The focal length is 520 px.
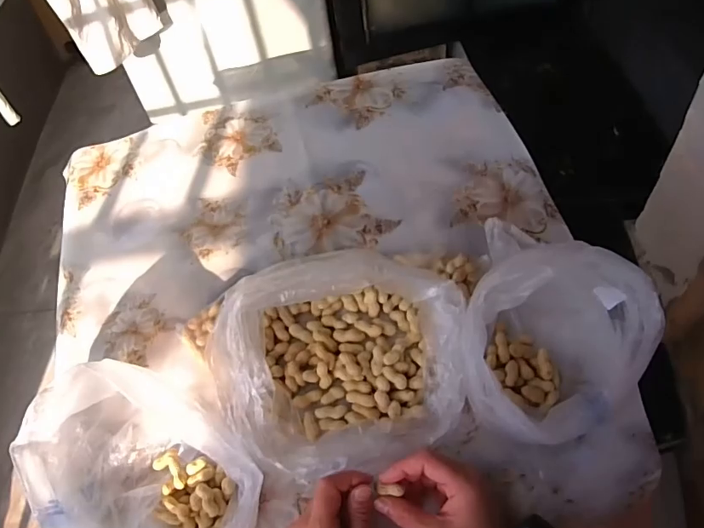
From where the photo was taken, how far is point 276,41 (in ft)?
3.87

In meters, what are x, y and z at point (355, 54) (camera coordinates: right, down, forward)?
(0.021, -0.560, 1.320)

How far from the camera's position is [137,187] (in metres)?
0.65

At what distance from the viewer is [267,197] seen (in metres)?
0.62

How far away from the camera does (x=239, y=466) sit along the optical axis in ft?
1.36

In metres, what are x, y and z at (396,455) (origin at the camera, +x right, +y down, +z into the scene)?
(0.040, 0.160, 0.418)

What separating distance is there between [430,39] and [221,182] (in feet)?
3.31

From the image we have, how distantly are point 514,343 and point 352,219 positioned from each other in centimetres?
22.9

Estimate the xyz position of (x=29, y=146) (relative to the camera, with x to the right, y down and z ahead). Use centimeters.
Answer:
(-106.9, -41.0, 148.2)

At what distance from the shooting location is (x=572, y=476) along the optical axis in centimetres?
41.9

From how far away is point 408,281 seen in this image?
416mm

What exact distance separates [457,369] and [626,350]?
185mm

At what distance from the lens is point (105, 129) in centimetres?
155.4

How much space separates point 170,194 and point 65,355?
9.52 inches

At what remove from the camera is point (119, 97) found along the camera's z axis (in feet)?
5.40

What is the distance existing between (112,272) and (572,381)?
521mm

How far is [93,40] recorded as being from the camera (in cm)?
93.0

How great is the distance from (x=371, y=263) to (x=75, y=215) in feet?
1.48
